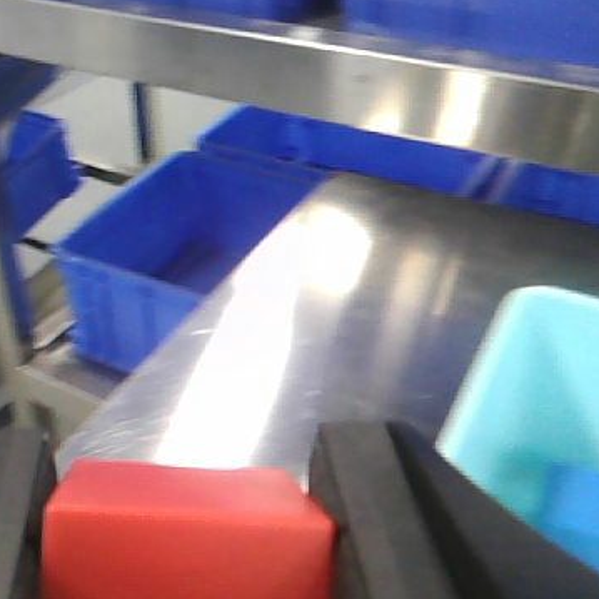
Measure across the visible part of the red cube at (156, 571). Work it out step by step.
Real size ≈ 3.3 cm
Endpoints: (42, 571), (331, 571)
Size in the image = 331 - 42 = 289 px
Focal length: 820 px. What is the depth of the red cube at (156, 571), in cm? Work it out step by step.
Depth = focal length · real size / size in the image = 820 · 3.3 / 289 = 9.4 cm
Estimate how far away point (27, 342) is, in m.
1.06
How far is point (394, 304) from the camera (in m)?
0.52
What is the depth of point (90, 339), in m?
1.07
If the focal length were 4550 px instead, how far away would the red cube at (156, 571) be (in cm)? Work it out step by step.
Depth = focal length · real size / size in the image = 4550 · 3.3 / 289 = 52.0 cm
